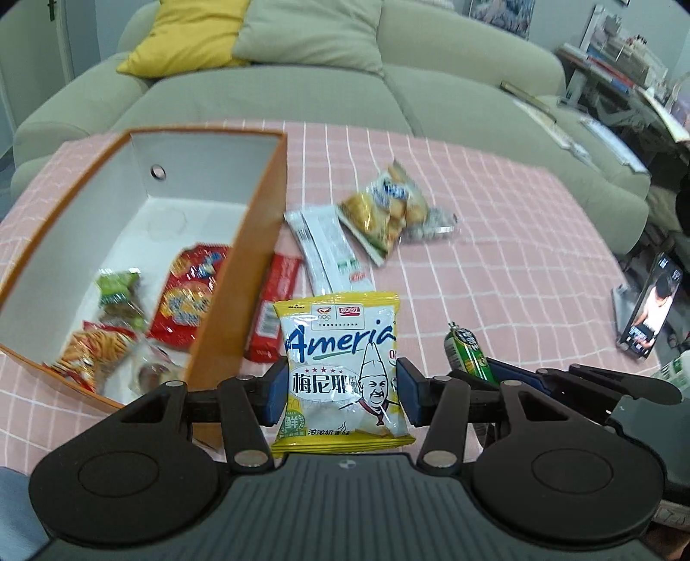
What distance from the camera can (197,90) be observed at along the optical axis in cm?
61.3

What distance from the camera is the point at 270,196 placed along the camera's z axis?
29.0 cm

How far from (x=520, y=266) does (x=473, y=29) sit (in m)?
1.16

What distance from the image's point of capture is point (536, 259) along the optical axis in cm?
41.3

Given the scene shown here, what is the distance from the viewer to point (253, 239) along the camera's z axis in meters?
0.26

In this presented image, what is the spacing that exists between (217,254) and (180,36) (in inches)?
33.52

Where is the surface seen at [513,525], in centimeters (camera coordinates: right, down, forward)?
(2.9, 4.0, 3.8)

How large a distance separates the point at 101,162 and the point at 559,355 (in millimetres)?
581

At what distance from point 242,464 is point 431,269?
34.3 cm

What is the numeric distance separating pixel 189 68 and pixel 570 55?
5.393ft

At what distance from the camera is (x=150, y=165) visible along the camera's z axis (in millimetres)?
336

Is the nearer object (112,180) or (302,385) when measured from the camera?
(302,385)

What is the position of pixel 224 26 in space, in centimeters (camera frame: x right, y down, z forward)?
(-36.1, -76.9, 65.8)

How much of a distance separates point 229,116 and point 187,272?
1.370ft

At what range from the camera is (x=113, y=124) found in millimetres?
550

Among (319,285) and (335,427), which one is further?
(319,285)

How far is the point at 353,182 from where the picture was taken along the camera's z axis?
0.45m

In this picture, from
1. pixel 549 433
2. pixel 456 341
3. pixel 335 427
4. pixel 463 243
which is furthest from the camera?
pixel 463 243

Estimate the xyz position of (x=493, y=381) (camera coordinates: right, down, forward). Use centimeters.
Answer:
(9.4, 6.0, 18.6)

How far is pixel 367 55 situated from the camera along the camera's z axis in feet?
2.50

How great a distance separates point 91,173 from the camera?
0.25m

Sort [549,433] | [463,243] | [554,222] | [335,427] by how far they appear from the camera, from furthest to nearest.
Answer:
1. [554,222]
2. [463,243]
3. [335,427]
4. [549,433]

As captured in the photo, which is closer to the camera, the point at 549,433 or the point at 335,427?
the point at 549,433
